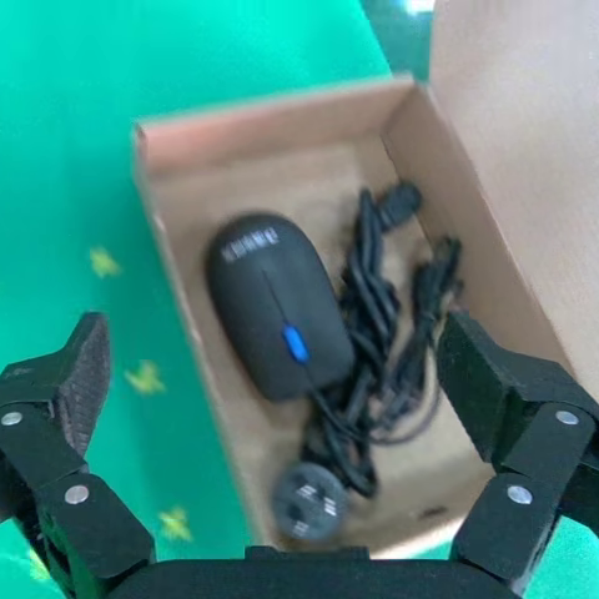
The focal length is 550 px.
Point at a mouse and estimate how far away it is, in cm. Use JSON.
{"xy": [277, 306], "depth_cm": 29.7}
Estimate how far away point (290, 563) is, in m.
0.068
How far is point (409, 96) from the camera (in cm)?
34.5
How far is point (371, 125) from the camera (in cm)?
36.7
